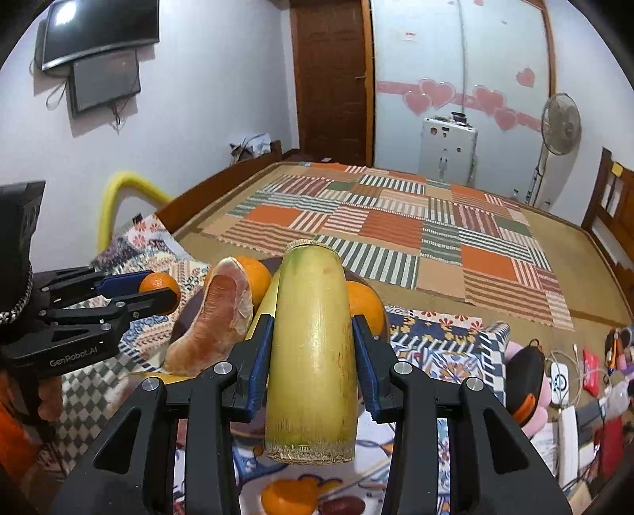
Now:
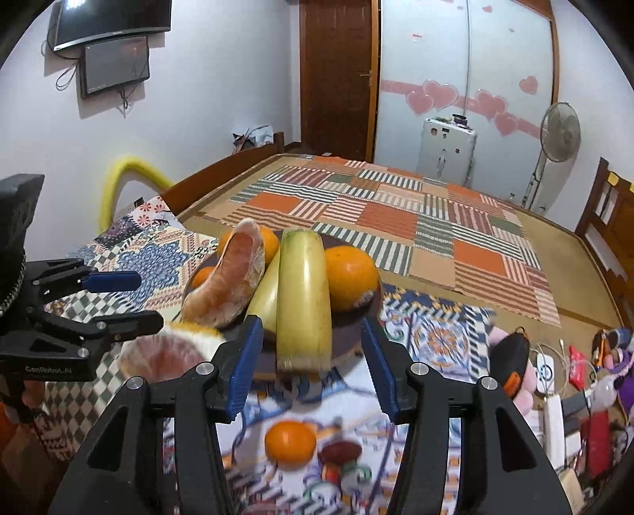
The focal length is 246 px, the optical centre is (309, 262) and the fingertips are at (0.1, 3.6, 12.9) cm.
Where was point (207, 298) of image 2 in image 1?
[191, 347]
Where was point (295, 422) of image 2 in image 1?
[292, 481]
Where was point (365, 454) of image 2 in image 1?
[369, 508]
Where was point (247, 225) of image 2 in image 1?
[227, 265]
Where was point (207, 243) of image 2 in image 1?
[197, 272]
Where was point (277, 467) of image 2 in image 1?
out of view
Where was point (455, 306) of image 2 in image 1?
[470, 335]
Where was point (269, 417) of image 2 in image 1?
[265, 473]
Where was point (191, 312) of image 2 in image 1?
[175, 363]
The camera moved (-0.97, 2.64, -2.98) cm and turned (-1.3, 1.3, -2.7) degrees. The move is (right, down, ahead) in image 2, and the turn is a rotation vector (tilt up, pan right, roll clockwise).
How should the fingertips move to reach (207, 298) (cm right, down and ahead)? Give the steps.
Same point in image 1: (191, 347)
Lens distortion: too large to triangulate
Depth by eye ≈ 18.8 cm
Right of the camera ≈ -8.4 cm
Down from the camera ≈ 2.9 cm
From the fingertips = (right, down, depth) − fingertips = (-8.4, 2.9, 18.8) − (0.1, 3.6, 12.9) = (-8.5, -0.7, 5.9) cm
If I closed now, would that point be between the fingertips? no
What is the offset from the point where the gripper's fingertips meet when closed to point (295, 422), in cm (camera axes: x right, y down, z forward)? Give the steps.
Same point in image 1: (292, 481)
Lens distortion: too large to triangulate
Depth by eye ≈ 13.5 cm
Right of the camera ≈ -0.9 cm
Down from the camera ≈ 10.4 cm
From the fingertips = (right, down, depth) − fingertips = (-0.9, 10.4, 13.5) − (0.1, 3.6, 12.9) = (-1.0, 6.8, 0.6) cm
If I closed now, would that point be between the fingertips? no
